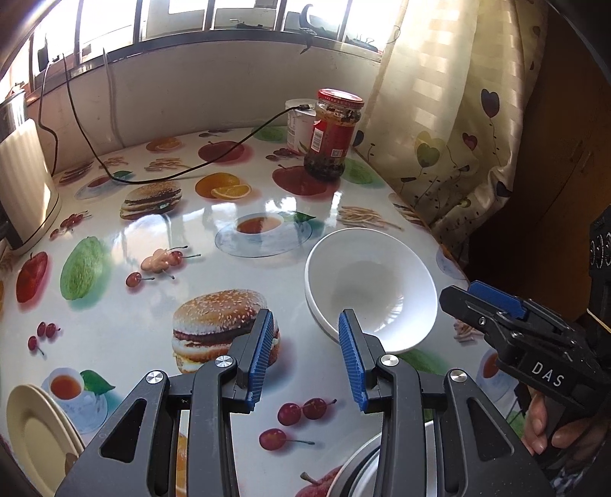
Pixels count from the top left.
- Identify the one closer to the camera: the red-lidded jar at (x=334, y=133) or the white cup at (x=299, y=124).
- the red-lidded jar
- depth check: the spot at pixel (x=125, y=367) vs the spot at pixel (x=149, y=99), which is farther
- the spot at pixel (x=149, y=99)
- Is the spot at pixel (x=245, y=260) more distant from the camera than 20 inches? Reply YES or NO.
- NO
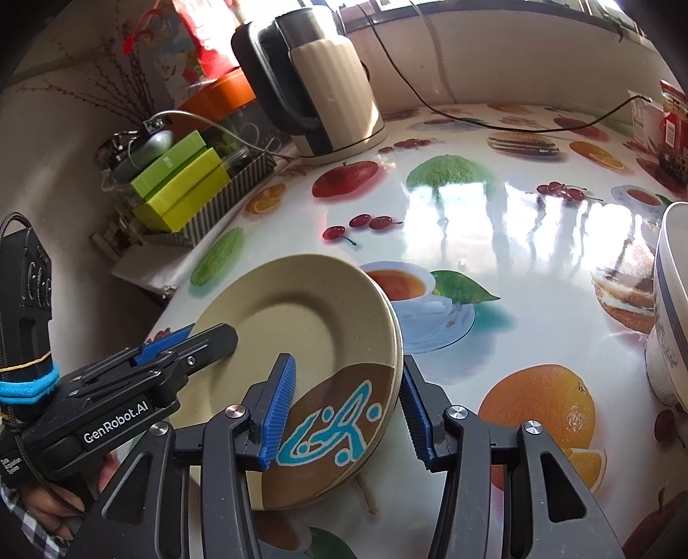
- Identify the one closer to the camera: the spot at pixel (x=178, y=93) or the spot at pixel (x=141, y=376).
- the spot at pixel (x=141, y=376)
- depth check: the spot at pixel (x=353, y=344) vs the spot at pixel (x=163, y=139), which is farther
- the spot at pixel (x=163, y=139)
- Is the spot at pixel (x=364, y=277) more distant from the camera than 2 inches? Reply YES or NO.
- YES
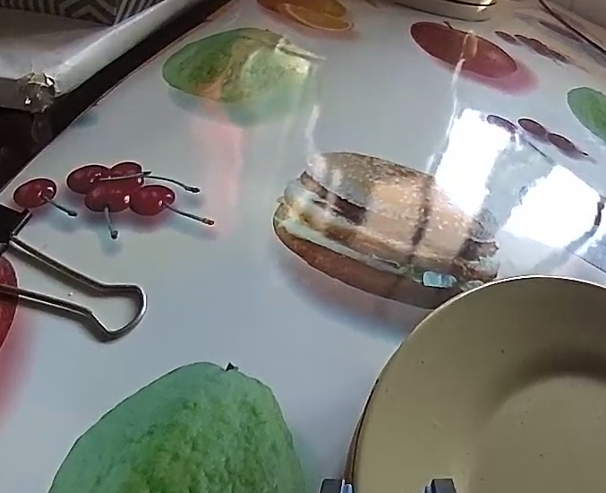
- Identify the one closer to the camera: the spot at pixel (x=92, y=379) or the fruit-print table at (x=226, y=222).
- the spot at pixel (x=92, y=379)
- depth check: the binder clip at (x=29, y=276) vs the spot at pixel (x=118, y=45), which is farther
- the spot at pixel (x=118, y=45)
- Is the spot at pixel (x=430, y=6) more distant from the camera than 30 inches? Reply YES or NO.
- NO
